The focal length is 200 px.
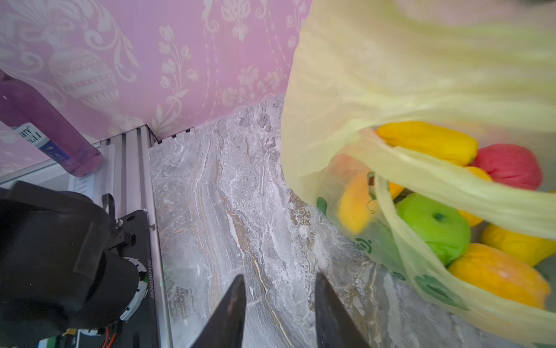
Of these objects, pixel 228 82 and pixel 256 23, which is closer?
pixel 256 23

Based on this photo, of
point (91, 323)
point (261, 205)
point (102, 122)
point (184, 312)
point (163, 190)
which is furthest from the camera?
point (102, 122)

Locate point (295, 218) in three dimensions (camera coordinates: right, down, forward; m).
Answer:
(0.024, 0.057, 0.273)

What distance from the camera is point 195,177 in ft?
1.09

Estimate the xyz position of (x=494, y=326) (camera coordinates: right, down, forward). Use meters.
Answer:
(0.164, 0.109, 0.153)

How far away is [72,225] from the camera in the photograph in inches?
5.90

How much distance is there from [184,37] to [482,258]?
0.50 meters

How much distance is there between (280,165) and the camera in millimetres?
329

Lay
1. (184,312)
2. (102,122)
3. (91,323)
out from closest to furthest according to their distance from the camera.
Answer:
(91,323)
(184,312)
(102,122)

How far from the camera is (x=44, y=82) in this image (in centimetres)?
32.1

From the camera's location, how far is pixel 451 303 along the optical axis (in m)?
0.16

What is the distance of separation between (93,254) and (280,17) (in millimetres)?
473

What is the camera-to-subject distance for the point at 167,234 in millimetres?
278

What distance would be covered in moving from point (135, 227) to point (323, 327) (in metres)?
0.30

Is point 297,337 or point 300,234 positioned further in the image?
point 300,234

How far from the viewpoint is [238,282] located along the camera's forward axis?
0.283ft

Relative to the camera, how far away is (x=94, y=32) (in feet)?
1.02

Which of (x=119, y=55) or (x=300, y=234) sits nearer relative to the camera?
(x=300, y=234)

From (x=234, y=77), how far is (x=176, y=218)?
315 millimetres

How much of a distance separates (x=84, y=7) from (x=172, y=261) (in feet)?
1.20

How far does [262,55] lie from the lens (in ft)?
1.47

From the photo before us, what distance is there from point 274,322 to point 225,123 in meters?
0.33

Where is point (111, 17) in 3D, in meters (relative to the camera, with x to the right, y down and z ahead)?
(-0.259, -0.227, 0.308)
